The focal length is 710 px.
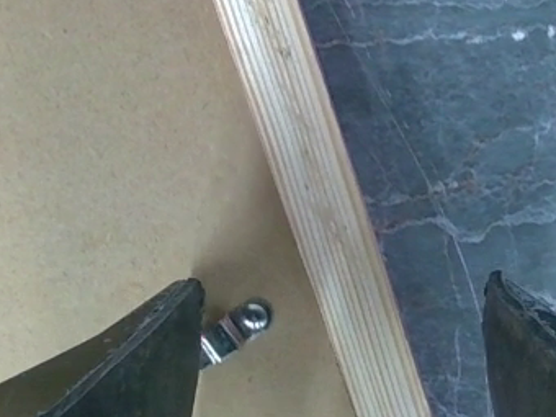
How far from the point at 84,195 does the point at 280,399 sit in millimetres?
64

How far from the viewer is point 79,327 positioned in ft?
0.541

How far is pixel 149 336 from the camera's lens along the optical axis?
0.111 metres

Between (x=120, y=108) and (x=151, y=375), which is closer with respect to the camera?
(x=151, y=375)

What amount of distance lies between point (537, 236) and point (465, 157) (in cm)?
2.5

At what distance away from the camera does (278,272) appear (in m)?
0.158

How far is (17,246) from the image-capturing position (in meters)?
0.163

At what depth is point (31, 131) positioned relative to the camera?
0.519 feet

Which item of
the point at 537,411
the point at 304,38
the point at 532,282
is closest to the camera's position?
the point at 537,411

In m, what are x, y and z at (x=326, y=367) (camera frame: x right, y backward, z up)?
(0.011, -0.161, -0.036)

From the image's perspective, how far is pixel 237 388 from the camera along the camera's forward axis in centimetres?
16.5

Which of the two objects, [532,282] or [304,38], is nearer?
[304,38]

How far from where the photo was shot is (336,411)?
0.163 m

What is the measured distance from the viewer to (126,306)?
0.163 meters

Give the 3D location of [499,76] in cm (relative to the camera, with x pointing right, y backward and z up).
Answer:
(4.9, -15.1, 2.9)

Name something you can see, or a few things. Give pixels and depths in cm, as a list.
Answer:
- rail (314, 170): 14.1 cm
- small metal retaining clip (237, 326): 15.9 cm

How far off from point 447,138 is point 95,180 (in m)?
0.078

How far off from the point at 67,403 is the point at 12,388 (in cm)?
1.2
